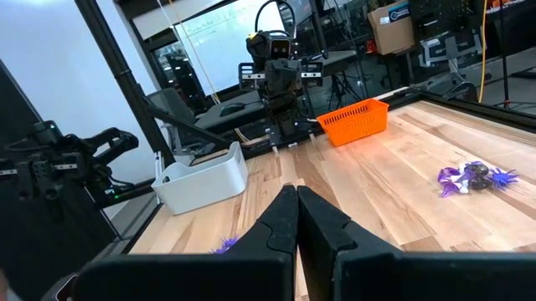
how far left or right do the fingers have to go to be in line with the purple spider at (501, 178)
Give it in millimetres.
283 mm right

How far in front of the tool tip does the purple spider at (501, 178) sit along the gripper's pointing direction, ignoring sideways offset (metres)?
0.217 m

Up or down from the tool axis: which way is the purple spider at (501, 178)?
down

